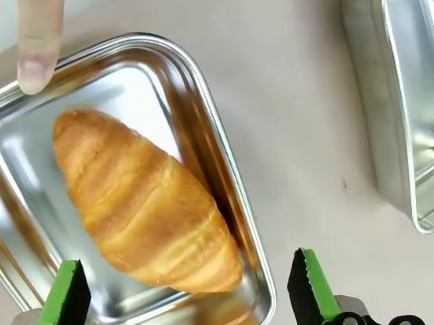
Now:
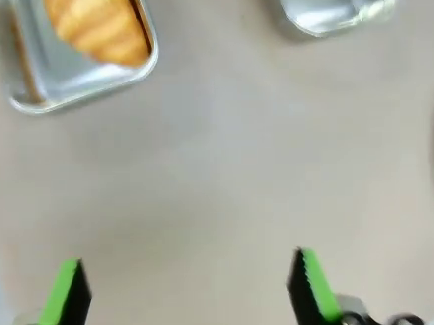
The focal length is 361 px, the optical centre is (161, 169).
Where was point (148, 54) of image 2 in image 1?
[258, 308]
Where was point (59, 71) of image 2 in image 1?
[111, 285]
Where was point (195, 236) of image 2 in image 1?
out of view
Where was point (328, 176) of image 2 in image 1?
[385, 309]
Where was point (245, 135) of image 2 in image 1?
hidden
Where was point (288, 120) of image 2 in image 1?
[365, 278]
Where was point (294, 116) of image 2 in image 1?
[371, 272]
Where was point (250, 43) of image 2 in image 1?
[346, 210]
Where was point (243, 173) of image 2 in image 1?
out of view
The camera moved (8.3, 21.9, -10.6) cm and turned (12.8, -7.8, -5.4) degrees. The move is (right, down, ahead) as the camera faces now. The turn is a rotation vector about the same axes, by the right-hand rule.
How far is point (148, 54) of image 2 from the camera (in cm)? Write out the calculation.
Match in image 1: (258, 308)
Lens distortion: too large to triangulate
Estimated depth ~ 27.2 cm
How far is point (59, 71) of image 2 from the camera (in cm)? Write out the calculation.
Match in image 1: (111, 285)
Lens distortion: too large to triangulate
Estimated depth ~ 32.1 cm
